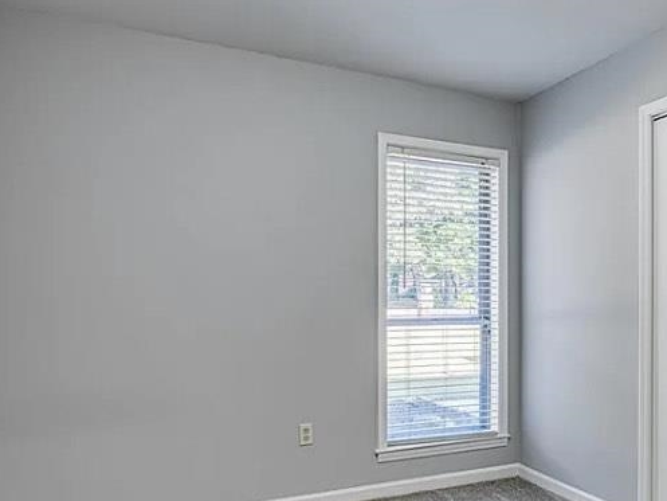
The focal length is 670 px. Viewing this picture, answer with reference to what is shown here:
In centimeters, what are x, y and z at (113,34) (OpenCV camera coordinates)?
(-101, -101, 354)

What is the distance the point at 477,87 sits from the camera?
407 cm

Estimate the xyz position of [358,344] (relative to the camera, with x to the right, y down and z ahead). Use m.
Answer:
(0.15, 0.54, 3.83)

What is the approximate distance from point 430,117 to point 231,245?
142cm

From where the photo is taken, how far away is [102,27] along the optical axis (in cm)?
353

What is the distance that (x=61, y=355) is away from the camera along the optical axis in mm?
3354

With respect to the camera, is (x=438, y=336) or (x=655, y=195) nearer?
(x=655, y=195)

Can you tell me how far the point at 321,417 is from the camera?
3.72m

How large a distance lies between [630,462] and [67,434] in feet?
8.88

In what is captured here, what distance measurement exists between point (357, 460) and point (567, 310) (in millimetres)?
1477

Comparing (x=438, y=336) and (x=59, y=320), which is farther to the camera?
(x=438, y=336)

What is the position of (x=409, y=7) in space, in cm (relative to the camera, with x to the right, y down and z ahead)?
(35, -107, 307)

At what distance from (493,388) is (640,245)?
1.47 meters

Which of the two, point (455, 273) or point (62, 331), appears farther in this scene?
point (455, 273)

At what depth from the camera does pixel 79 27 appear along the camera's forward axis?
349cm

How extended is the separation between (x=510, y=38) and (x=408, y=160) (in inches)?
39.4

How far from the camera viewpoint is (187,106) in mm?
3628

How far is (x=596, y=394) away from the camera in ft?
11.2

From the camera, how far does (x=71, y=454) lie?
333 cm

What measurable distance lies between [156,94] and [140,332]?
1167 millimetres

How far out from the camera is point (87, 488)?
334 centimetres
